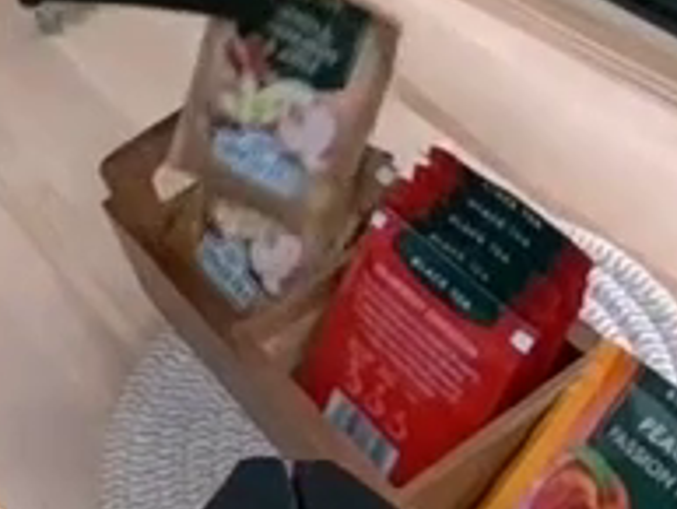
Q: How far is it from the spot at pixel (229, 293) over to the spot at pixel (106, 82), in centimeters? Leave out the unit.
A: 20.0
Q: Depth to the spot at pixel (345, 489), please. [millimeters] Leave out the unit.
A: 97
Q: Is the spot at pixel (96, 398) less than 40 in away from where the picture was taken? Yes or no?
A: Yes
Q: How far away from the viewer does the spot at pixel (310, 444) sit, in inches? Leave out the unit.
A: 12.7
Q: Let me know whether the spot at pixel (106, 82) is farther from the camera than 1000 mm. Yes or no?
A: No
